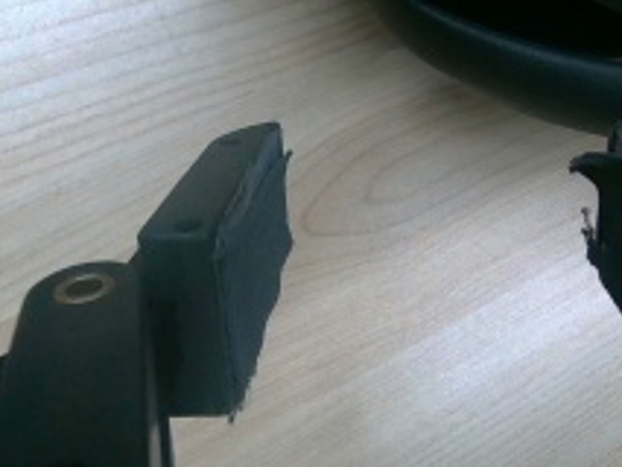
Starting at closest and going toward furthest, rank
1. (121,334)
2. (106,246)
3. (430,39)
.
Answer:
(121,334) < (430,39) < (106,246)

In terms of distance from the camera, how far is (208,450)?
0.191m

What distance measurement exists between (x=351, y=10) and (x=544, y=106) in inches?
3.02

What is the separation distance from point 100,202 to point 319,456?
98mm

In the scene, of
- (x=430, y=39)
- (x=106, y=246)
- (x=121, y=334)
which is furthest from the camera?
(x=106, y=246)

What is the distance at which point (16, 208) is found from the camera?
191 mm

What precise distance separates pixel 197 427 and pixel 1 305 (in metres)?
0.064

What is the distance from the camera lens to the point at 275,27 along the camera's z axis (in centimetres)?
20.0

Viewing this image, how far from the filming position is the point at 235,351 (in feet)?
0.283

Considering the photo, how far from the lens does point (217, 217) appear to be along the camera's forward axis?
83mm

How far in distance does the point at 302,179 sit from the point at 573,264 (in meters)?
0.094

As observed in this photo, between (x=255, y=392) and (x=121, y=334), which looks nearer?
(x=121, y=334)

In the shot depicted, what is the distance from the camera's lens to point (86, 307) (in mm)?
77

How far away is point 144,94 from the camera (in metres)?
0.196

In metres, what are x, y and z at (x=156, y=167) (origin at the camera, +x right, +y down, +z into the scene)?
(-0.045, -0.020, 0.194)

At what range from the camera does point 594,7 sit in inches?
5.96

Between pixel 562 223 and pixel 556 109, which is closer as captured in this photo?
pixel 556 109

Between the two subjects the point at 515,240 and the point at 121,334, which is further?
the point at 515,240

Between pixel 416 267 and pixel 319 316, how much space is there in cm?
3.3

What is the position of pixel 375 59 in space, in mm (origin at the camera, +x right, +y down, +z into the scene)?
(21, -56, 201)

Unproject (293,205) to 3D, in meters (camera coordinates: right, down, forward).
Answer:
(-0.005, -0.009, 0.197)

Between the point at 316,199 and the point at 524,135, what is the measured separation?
2.87 inches

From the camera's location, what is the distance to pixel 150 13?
0.197 m
